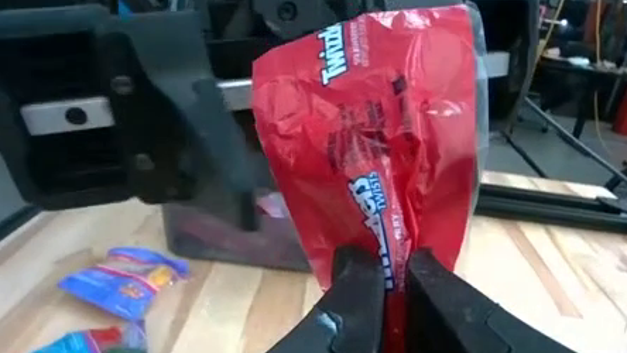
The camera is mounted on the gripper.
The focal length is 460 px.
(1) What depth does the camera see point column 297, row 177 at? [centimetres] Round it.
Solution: 12 cm.
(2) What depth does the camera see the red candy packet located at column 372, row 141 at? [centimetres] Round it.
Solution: 11 cm.
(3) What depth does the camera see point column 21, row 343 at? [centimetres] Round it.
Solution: 32 cm.
